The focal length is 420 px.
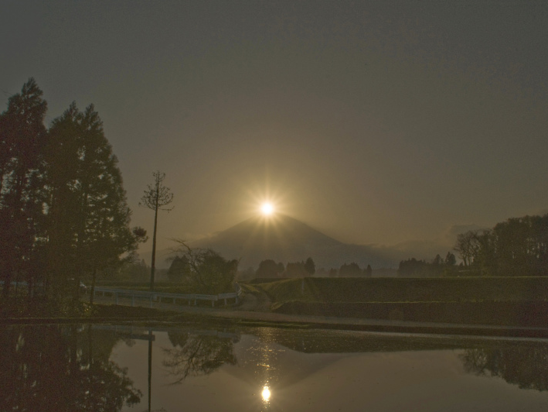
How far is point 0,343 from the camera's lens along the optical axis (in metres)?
14.2

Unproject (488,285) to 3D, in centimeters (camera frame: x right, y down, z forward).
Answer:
(1783, 661, 3530)

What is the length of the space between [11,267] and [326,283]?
85.5 ft

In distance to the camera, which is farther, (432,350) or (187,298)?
(187,298)

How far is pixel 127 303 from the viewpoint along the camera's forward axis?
34.0m

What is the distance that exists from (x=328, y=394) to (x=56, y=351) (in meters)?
8.89

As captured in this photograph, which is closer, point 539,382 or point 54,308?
point 539,382

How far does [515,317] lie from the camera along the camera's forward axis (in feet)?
80.6

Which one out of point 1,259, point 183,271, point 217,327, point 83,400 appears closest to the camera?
point 83,400

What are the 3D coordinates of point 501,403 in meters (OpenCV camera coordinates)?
(4.84, 4.21, 9.04)

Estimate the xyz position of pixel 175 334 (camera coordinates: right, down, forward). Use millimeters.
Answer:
(-4294, 5622, 18192)

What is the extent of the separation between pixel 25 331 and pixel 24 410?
12204mm

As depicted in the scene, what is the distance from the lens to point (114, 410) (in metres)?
7.82

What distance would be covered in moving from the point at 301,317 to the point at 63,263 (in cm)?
1624

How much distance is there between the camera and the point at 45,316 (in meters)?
23.6

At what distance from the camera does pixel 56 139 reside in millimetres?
30056

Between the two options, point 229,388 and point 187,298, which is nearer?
point 229,388

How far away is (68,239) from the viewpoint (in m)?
29.2

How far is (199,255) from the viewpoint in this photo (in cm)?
3988

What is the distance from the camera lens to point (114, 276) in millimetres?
38158

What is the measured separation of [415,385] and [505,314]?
58.0 feet

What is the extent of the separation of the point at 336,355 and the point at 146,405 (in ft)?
24.6

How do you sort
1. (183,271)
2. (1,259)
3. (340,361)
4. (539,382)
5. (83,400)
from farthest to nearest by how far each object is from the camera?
(183,271) > (1,259) > (340,361) > (539,382) > (83,400)
